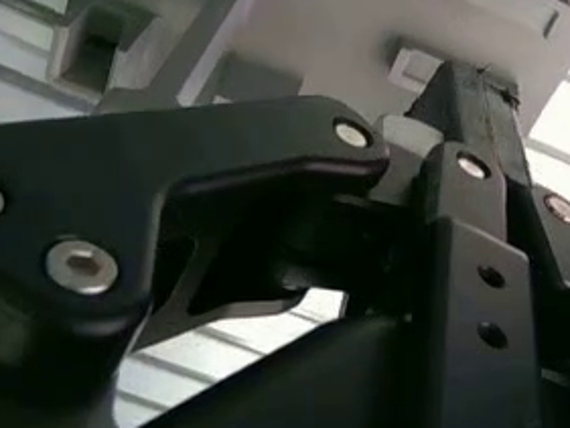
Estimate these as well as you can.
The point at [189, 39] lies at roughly 11 in from the camera.
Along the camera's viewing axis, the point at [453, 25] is 13 in out.
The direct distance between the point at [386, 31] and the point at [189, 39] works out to 4 in.
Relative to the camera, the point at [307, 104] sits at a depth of 5 in.
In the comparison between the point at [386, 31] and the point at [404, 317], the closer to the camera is the point at [404, 317].
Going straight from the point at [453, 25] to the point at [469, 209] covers 10 in.
